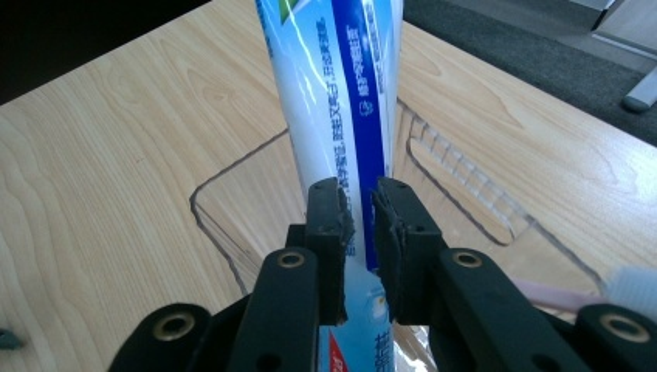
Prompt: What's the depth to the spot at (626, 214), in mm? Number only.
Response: 217

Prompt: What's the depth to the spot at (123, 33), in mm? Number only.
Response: 501

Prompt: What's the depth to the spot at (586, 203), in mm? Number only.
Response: 223

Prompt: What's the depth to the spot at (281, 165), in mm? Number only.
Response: 268

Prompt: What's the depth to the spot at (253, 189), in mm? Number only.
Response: 257

